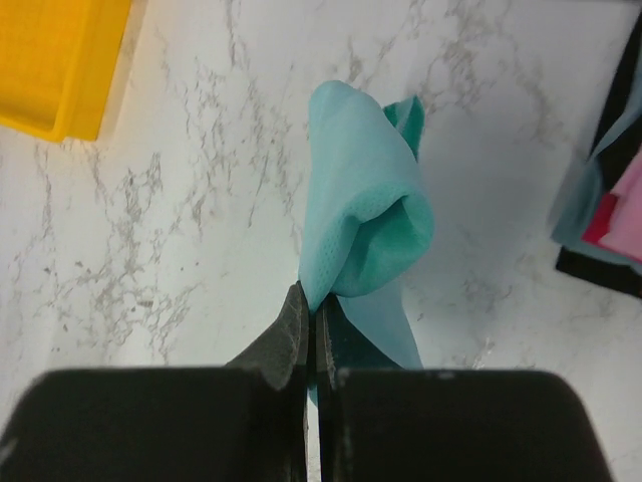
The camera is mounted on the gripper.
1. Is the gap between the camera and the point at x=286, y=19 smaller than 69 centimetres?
Yep.
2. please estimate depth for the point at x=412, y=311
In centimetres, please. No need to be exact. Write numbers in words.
Thirty-seven centimetres.
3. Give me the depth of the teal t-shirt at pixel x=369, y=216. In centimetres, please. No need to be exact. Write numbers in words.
Twelve centimetres.
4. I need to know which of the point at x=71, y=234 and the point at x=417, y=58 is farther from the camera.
The point at x=71, y=234.
